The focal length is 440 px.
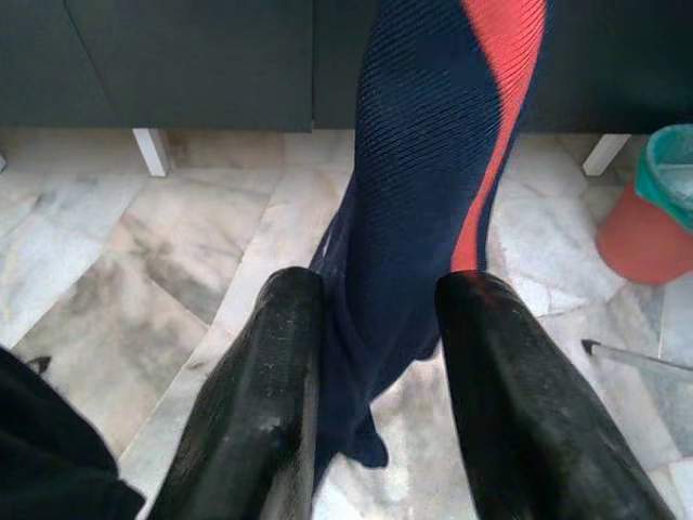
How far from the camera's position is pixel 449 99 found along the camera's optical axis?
0.221ft

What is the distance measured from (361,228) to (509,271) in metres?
0.935

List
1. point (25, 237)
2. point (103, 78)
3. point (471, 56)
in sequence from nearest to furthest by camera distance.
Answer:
point (471, 56)
point (103, 78)
point (25, 237)

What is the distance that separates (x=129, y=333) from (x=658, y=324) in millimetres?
1069

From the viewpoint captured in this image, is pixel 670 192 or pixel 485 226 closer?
pixel 485 226

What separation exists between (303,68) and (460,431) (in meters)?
0.753

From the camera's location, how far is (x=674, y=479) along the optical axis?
0.744 meters

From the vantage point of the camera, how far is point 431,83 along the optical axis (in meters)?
0.066

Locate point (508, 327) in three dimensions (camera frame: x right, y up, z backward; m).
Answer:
(0.025, -0.011, -0.070)

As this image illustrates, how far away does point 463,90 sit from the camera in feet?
0.220

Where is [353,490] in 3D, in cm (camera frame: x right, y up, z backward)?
(0.2, -37.4, -69.8)

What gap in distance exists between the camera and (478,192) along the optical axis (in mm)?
78

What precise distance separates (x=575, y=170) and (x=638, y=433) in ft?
2.159

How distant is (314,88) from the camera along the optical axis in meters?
0.768

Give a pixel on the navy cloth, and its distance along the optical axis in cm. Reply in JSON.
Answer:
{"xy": [421, 163], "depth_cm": 7.1}

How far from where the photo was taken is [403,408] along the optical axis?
77.5cm

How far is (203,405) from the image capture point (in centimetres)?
6.1

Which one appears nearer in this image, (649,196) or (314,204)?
(649,196)
